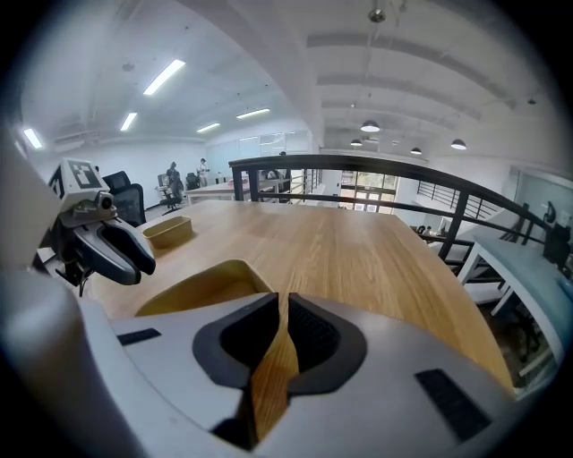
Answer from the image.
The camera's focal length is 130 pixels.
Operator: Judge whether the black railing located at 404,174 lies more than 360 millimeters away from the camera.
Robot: Yes
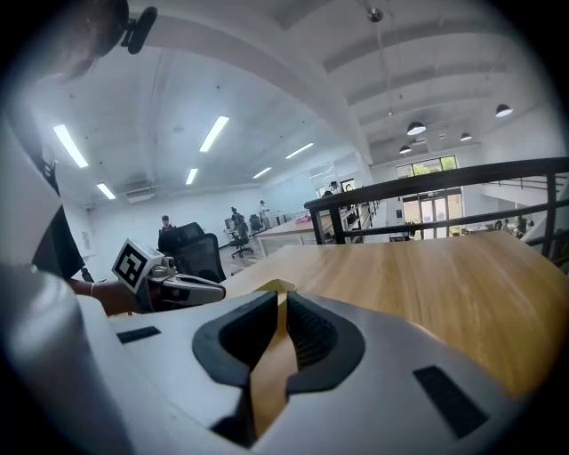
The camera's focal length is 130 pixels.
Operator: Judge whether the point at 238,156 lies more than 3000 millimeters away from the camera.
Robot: Yes
